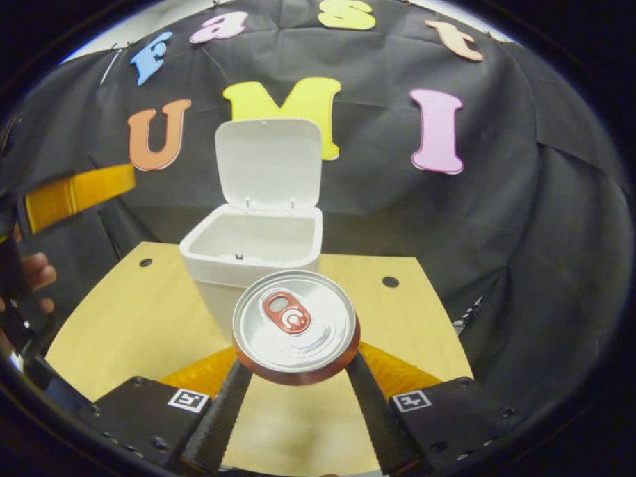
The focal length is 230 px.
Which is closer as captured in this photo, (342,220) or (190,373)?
(190,373)

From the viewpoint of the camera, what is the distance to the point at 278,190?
0.393 meters

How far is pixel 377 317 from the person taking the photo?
1.663 feet

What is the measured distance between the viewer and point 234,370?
0.295 ft

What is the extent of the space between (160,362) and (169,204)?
0.598 m

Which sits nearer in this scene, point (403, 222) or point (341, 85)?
point (341, 85)

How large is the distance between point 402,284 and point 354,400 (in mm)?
408

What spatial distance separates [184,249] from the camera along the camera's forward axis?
26.3cm

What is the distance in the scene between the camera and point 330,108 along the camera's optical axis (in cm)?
51.7

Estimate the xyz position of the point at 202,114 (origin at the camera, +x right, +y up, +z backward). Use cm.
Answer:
(-35.6, 45.8, -53.2)

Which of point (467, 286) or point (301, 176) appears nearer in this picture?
point (301, 176)

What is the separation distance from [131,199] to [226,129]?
0.684m

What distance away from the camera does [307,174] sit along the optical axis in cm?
37.0

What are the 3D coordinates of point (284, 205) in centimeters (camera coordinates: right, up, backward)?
(-6.2, 7.1, -41.0)

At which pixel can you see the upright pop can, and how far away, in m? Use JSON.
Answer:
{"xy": [295, 327], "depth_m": 0.097}

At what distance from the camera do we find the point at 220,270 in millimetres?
261

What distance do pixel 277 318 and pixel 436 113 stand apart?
0.667 m

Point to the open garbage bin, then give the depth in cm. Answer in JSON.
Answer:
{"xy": [254, 249], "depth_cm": 45.8}

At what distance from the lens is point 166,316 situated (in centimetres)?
43.8
